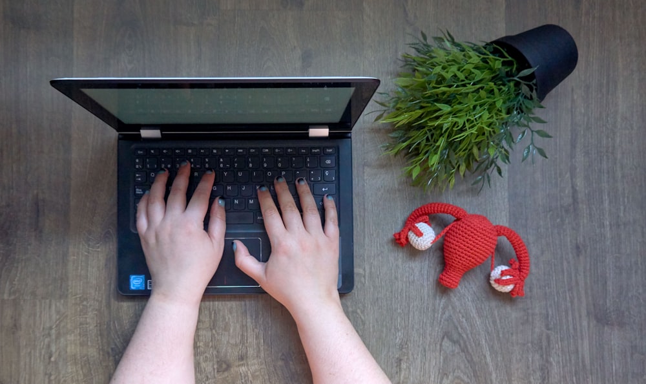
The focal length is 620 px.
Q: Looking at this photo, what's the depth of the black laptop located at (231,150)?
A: 74.3 cm, roughly.
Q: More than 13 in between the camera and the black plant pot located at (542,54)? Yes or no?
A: yes
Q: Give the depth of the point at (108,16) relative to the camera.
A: I'd estimate 76.6 cm.
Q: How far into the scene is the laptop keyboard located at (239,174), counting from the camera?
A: Roughly 74.5 cm from the viewpoint.
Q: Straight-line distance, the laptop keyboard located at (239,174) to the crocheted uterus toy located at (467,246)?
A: They're about 28.3 cm apart.
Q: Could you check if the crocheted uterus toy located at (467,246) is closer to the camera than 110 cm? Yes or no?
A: yes
